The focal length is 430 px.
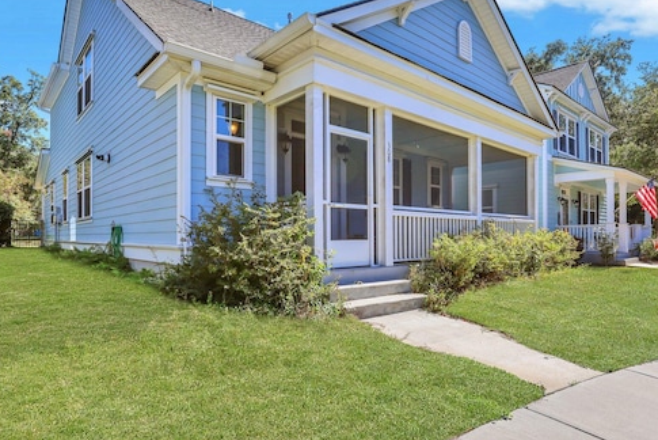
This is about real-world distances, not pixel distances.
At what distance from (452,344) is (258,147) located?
4108 mm

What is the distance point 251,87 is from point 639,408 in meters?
5.88

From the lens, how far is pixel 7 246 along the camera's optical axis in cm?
1583

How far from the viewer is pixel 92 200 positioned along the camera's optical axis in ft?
34.2

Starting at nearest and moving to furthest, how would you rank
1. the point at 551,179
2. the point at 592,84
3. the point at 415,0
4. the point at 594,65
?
the point at 415,0 < the point at 551,179 < the point at 592,84 < the point at 594,65

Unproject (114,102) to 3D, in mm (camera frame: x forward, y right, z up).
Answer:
(8934, -4641, 2533)

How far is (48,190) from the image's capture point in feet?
53.2

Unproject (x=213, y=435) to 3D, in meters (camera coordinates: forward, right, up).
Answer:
(2.39, -0.67, -1.24)

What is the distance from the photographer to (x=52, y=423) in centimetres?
233

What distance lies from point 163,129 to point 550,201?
46.0 feet

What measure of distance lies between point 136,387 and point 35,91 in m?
37.5

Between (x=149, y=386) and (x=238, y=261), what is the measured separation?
2.07 m

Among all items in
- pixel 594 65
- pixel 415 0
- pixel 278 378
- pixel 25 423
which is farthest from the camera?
pixel 594 65

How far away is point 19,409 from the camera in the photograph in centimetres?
243

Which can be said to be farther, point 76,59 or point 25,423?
point 76,59

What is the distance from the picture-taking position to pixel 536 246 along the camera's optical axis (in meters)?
9.24

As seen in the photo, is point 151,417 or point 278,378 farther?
point 278,378

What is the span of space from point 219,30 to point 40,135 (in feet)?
106

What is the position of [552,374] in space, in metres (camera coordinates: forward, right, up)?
(3.95, 1.95, -1.36)

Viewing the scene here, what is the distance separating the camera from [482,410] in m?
3.03

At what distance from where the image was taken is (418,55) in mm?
8468

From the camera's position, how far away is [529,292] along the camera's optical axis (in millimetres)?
7205

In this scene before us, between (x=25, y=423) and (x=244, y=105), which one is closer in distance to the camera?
(x=25, y=423)
